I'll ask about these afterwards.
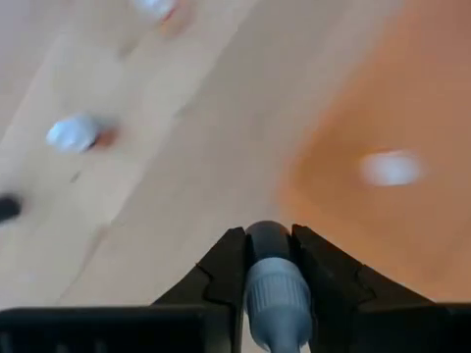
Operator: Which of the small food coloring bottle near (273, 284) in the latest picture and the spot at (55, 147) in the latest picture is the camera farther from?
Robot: spot at (55, 147) in the latest picture
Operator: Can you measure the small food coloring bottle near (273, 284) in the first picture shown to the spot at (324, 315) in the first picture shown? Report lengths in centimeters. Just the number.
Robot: 1.3
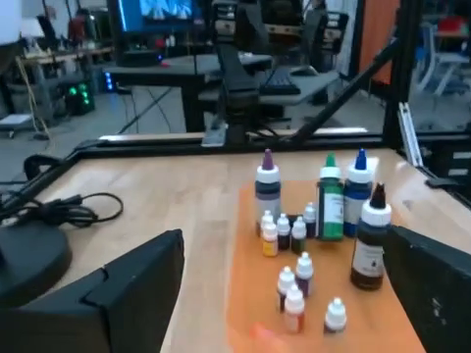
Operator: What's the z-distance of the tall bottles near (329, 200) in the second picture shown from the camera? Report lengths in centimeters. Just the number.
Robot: 39.3
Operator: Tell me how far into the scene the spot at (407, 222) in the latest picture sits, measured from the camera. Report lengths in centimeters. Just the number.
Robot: 44.7
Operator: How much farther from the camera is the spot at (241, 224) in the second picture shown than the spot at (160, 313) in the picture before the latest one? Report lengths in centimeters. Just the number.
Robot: 43.2
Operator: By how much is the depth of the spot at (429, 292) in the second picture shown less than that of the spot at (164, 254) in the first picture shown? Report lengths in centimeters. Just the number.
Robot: 13.8
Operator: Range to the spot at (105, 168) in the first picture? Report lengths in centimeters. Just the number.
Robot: 20.9
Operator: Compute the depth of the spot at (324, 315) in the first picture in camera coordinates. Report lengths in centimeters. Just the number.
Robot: 7.1
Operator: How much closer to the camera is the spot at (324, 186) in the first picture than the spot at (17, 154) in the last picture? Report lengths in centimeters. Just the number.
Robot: 295.1
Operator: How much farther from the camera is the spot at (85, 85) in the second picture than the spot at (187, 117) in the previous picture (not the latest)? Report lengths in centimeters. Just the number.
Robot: 413.4
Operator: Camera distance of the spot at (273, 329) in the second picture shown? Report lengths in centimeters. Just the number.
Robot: 30.0
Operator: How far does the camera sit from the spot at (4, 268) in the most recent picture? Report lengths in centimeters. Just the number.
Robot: 36.3
